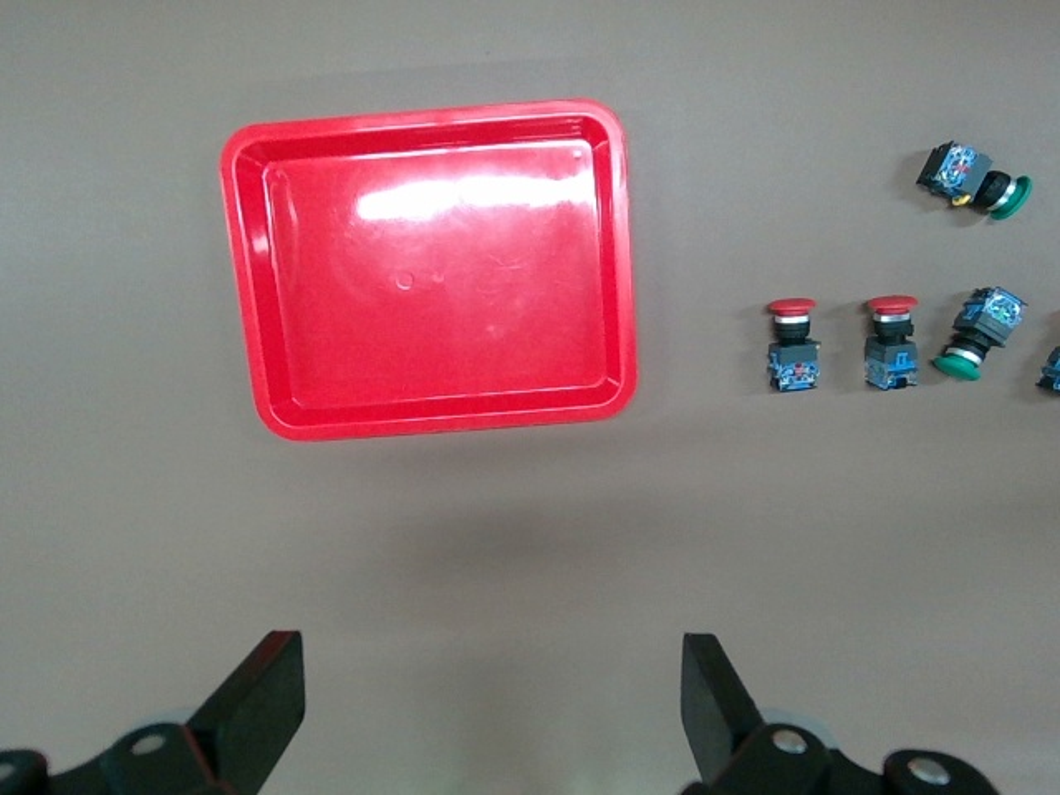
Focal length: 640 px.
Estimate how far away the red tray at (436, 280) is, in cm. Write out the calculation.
Actual span ≈ 33.0 cm
Edges: (238, 286), (631, 256)
Apparent span = √((631 − 238)² + (286 − 256)²) = 394 px
Distance from the camera = focal length × actual span / apparent span = 640 × 33.0 / 394 = 53.6 cm
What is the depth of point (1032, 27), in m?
0.53
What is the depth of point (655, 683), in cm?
63.8
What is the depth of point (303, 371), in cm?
57.6
